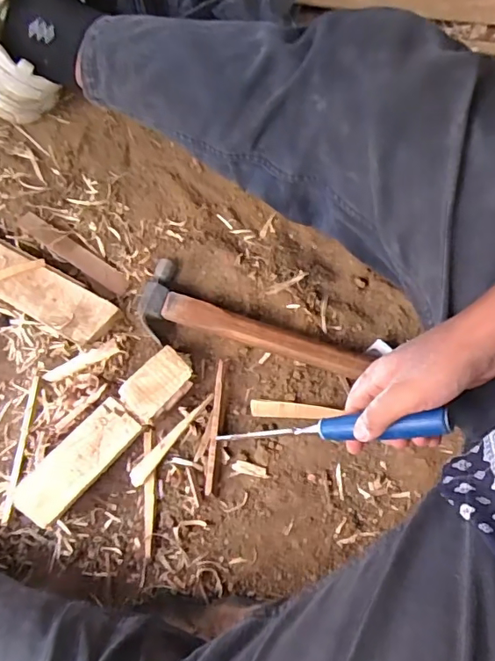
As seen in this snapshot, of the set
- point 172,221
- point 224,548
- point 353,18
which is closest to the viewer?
point 353,18

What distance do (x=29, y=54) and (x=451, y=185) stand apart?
1.649ft

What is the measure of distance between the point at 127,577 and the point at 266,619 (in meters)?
0.186

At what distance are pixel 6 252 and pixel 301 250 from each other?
0.339 m

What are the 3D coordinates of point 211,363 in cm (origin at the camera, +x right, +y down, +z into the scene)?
(-4.0, 3.6, 56.8)

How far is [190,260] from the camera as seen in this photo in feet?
1.957

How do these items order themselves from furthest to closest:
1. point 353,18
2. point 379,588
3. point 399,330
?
point 399,330 → point 353,18 → point 379,588

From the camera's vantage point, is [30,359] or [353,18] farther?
[30,359]

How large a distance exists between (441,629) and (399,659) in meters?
0.032

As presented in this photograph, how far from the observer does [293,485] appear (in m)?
0.509

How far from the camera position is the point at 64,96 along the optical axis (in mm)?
674

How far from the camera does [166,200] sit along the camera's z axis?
63.1 centimetres

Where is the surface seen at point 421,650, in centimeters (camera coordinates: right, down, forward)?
(10.6, 19.4, 31.2)

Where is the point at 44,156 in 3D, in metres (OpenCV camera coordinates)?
(-0.258, -0.222, 0.653)

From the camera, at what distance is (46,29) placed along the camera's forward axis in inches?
22.65

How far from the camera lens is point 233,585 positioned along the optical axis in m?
0.484

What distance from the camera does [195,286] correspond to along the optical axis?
0.596 metres

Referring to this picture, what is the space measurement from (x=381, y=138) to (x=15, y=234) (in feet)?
1.430

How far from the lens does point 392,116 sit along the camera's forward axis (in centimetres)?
40.0

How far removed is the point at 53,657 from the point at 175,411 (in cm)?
23.7

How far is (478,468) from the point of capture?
14.89 inches

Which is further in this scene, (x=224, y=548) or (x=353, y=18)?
(x=224, y=548)

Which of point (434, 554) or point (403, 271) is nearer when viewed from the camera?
point (434, 554)
